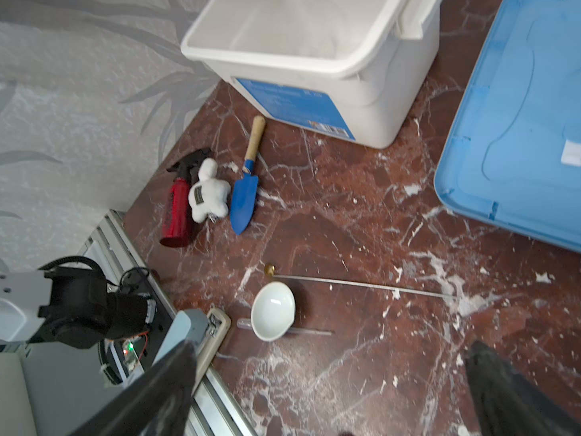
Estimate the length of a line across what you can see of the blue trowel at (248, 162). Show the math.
Real span ≈ 20.8 cm
Edge pixels: (238, 234), (256, 116)
Apparent span = √((256 − 238)² + (234 − 116)²) = 119 px
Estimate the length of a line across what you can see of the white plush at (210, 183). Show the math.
Real span ≈ 10.1 cm
Edge pixels: (206, 218), (213, 159)
Apparent span = √((213 − 206)² + (218 − 159)²) = 59 px
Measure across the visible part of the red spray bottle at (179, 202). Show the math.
Real span ≈ 18.0 cm
Edge pixels: (170, 246), (190, 153)
Apparent span = √((190 − 170)² + (246 − 153)²) = 95 px
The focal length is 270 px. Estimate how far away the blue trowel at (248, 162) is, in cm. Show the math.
Depth = focal length × real span ÷ apparent span = 270 × 20.8 ÷ 119 = 47.2 cm
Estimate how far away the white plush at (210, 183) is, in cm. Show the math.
Depth = focal length × real span ÷ apparent span = 270 × 10.1 ÷ 59 = 46.2 cm
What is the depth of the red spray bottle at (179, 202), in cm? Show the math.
Depth = focal length × real span ÷ apparent span = 270 × 18.0 ÷ 95 = 51.2 cm
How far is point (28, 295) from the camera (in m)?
0.316
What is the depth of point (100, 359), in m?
0.458
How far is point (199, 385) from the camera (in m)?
0.374
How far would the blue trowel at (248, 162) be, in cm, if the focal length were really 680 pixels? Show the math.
Depth = focal length × real span ÷ apparent span = 680 × 20.8 ÷ 119 = 118.9 cm
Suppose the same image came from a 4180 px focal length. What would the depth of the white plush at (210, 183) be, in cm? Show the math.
Depth = focal length × real span ÷ apparent span = 4180 × 10.1 ÷ 59 = 715.6 cm
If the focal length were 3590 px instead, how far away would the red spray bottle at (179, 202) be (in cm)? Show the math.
Depth = focal length × real span ÷ apparent span = 3590 × 18.0 ÷ 95 = 680.2 cm
